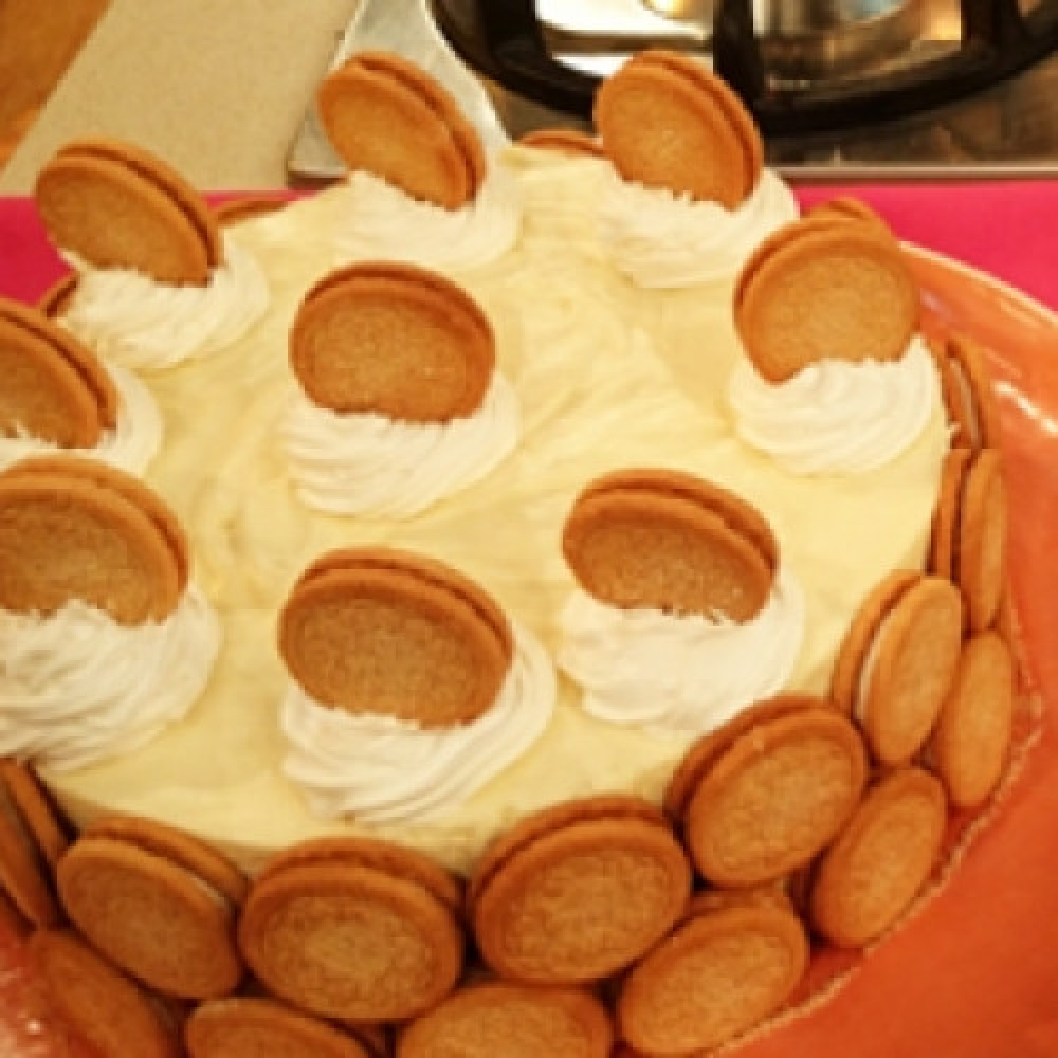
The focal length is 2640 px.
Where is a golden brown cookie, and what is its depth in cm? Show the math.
Pixel: (394, 637)
Edges: (282, 610), (508, 665)
Size in the image = sqrt((508 - 282)^2 + (665 - 610)^2) = 233 px
Real size ≈ 4.5 cm
Distance from the camera = focal length * real size / size in the image = 2640 * 4.5 / 233 = 51.0 cm
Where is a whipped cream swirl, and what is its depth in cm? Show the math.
Pixel: (413, 752)
Edges: (288, 777), (553, 709)
Size in the image = sqrt((553 - 288)^2 + (777 - 709)^2) = 274 px
Real size ≈ 5.4 cm
Distance from the camera = focal length * real size / size in the image = 2640 * 5.4 / 274 = 52.0 cm
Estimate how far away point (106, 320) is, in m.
0.66
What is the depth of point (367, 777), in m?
0.52
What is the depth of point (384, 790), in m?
0.52
